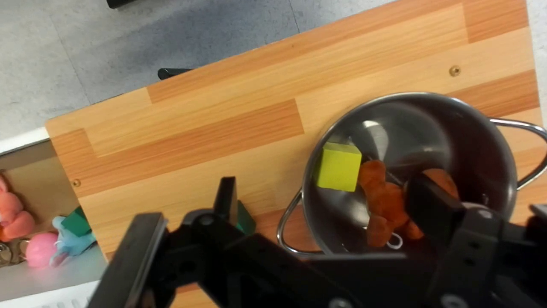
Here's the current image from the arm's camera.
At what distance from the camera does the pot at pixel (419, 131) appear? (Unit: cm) 25.0 centimetres
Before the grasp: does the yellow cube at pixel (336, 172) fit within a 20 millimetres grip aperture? nope
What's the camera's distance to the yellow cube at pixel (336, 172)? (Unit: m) 0.242 metres
